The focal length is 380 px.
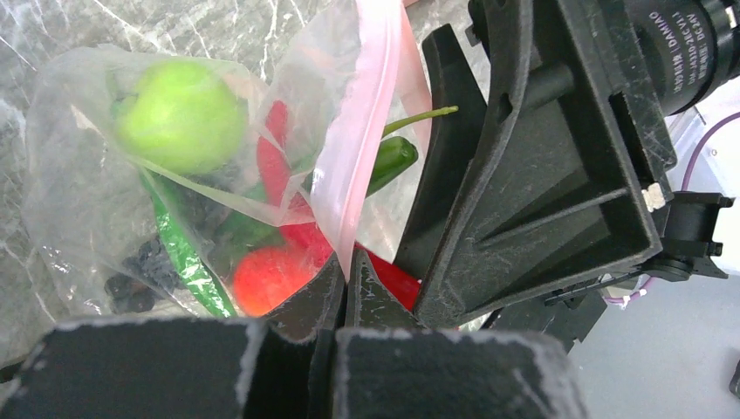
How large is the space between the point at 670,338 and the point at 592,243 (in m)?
0.582

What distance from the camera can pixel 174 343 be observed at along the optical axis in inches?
1.29

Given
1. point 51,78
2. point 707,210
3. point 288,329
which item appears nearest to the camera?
point 288,329

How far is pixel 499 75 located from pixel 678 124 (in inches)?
24.72

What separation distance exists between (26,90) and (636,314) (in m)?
0.726

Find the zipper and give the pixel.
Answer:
(362, 131)

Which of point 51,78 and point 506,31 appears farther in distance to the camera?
point 51,78

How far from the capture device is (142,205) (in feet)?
1.050

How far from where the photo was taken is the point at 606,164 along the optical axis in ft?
0.381

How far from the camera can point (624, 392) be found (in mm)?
510

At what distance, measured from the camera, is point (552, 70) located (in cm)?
11.0

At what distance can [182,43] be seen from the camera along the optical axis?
334mm

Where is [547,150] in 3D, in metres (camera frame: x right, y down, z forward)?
(0.059, -0.020, 0.123)

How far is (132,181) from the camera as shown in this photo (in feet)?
1.042

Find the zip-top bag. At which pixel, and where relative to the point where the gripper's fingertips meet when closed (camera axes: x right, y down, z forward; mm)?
[61,175], offset (-242, -47, 152)

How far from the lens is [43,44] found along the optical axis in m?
0.300

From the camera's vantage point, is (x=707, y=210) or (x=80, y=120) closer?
(x=80, y=120)

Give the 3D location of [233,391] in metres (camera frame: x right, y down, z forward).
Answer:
(-0.011, 0.015, 0.031)

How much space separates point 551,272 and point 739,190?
0.719 meters
